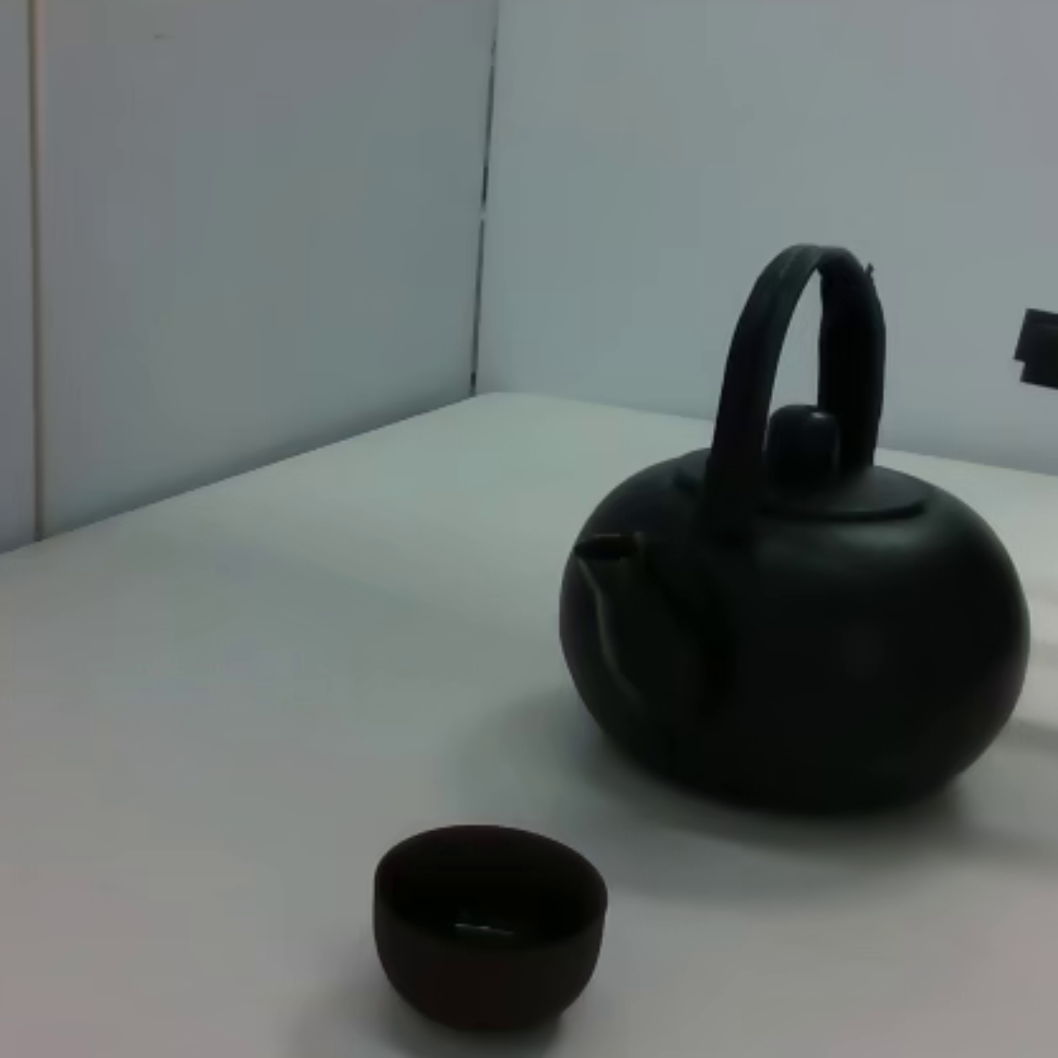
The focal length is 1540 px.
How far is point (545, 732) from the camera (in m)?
0.487
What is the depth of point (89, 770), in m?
0.449
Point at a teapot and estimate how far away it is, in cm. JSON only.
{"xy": [798, 631], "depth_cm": 40.4}
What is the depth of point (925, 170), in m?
0.840
